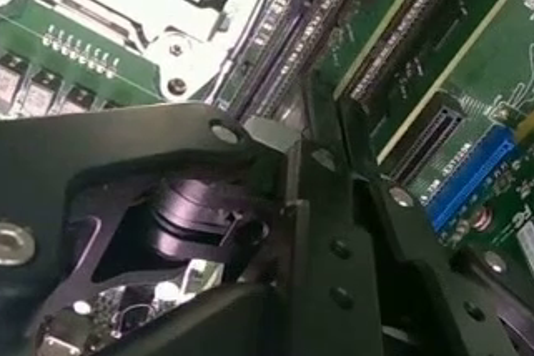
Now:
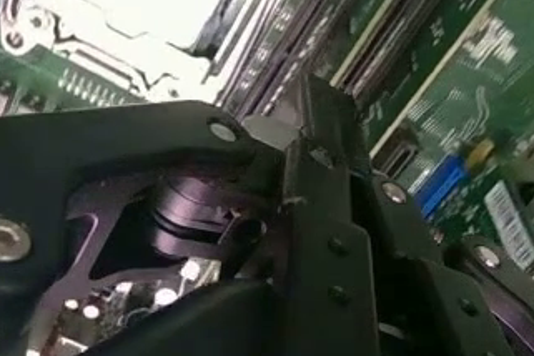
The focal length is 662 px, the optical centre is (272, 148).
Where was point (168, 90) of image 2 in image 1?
[170, 47]
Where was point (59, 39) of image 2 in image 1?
out of view
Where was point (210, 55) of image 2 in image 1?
[218, 6]
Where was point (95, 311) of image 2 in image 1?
[87, 307]
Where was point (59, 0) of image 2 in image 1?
out of view
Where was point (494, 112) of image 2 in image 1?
out of view
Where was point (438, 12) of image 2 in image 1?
out of view
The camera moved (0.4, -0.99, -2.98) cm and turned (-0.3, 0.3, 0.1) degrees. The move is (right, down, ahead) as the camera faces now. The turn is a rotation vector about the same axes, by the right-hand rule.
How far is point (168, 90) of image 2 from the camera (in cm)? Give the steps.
Match in image 1: (170, 47)
Lens distortion: small
Corrected for the turn = (170, 47) rotated by (0.3, -0.3, -0.1) degrees = (166, 44)
Disparity in y = 44 - 90 = -46 px
Pixels from centre = 44 - 148 = -104 px
Depth = (focal length · move down - pixels from centre · move ahead) / disparity = (662 · (-0.99) - (-104) · (-2.98)) / (-46) = (-655.38 - 309.92) / (-46) = -965.3 / (-46) = 21.0 cm
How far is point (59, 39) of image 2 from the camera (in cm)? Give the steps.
Match in image 1: out of view, so can't triangulate
Depth ≈ 20.2 cm
